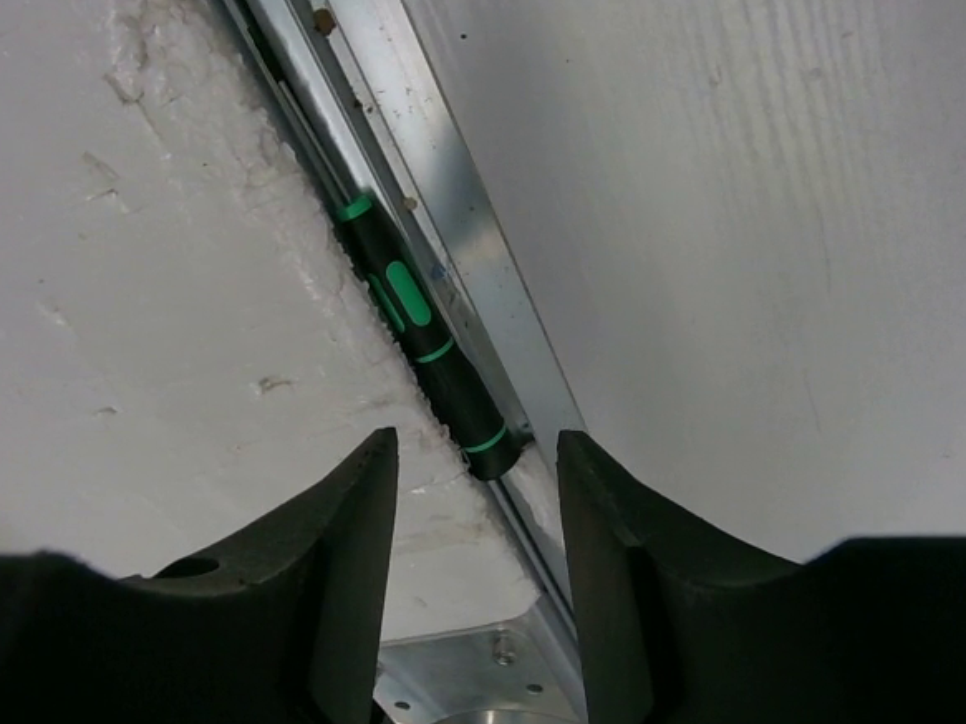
Query: is the black-and-green precision screwdriver near (418, 330) sitting to the right of the fingers? Answer in JSON.
Result: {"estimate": false}
Query: Please determine whether the aluminium rail near (444, 139) exceeds 0.05 m in straight-line distance from the gripper's fingertips. Answer in JSON.
Result: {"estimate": true}
Query: Direction in the image for moving the black-and-green precision screwdriver near (418, 330) to the aluminium rail near (444, 139)? Answer up or down. Answer in JSON.
Result: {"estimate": "up"}
